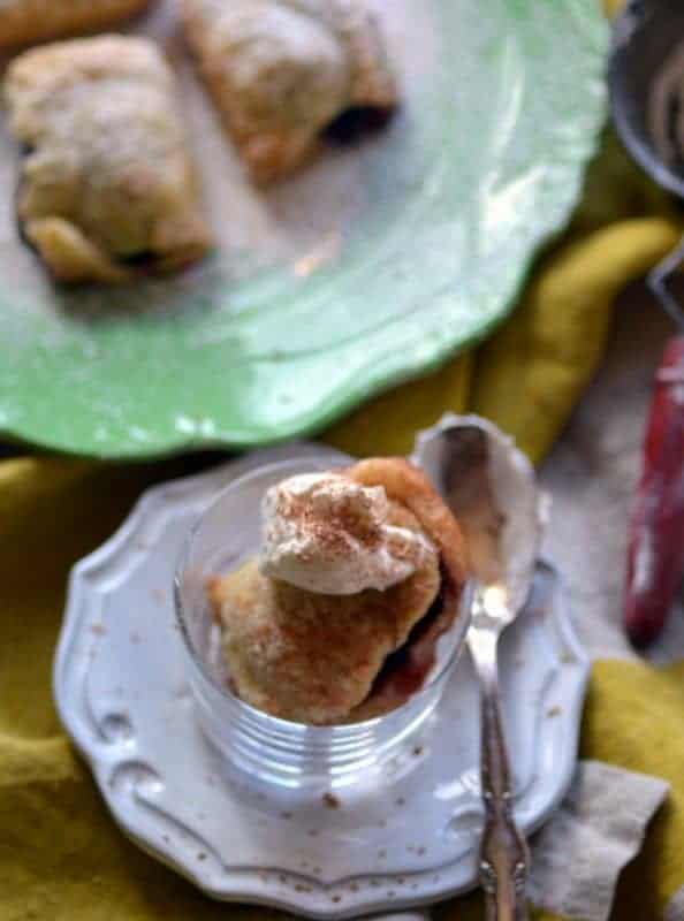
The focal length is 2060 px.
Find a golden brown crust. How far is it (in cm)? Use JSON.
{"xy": [342, 629], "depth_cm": 57.5}
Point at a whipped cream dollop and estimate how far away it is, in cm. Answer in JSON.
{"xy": [335, 535], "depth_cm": 55.7}
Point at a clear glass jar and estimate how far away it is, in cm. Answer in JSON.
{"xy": [257, 727], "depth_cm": 57.8}
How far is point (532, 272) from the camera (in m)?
0.724
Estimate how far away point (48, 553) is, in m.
0.663
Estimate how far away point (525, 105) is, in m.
0.753
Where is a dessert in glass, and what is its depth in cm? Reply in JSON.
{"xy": [321, 615], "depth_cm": 57.7}
